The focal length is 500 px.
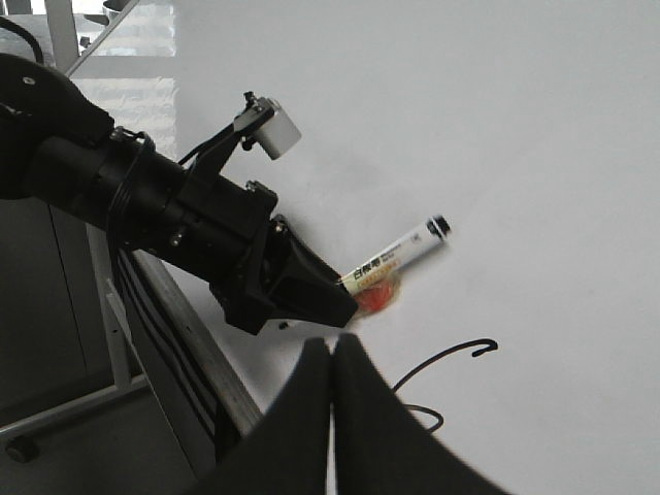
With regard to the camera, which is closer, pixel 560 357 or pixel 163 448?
pixel 560 357

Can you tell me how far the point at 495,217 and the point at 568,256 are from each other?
0.053 meters

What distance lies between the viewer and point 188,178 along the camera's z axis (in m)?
0.292

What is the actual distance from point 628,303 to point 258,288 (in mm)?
203

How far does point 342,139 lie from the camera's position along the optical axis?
441 millimetres

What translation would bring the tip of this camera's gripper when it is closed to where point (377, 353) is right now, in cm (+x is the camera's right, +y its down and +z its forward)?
(2.8, 4.6, 21.9)

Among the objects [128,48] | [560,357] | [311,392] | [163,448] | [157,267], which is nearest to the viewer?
[311,392]

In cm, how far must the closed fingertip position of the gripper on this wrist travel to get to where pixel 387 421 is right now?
4.1

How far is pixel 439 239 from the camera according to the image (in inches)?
13.75

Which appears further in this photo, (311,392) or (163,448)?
(163,448)

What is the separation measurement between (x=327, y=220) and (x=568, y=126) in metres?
0.187

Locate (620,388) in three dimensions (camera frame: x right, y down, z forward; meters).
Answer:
(0.146, 0.077, 0.259)

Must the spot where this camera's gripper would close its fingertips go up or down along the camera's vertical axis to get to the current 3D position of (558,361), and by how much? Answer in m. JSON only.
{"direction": "down", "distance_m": 0.037}

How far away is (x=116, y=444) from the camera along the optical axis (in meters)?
1.277

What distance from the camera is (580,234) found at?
0.303 m

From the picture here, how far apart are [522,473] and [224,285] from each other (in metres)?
0.197

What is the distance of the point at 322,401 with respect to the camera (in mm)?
83

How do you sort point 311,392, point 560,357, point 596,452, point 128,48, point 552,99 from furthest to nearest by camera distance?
point 128,48 → point 552,99 → point 560,357 → point 596,452 → point 311,392

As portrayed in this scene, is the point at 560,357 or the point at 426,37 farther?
the point at 426,37

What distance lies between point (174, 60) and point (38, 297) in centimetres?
79.7

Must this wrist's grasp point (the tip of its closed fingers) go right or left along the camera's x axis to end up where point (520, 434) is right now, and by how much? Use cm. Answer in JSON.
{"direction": "right", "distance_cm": 9.9}

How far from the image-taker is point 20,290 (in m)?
1.143

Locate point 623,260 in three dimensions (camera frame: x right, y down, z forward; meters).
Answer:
(0.162, 0.013, 0.286)

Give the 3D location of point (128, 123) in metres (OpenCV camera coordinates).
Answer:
(-0.261, -0.144, 0.644)

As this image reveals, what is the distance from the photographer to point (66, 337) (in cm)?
126.3

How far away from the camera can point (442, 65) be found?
1.356 ft

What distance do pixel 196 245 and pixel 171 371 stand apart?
1.397 ft
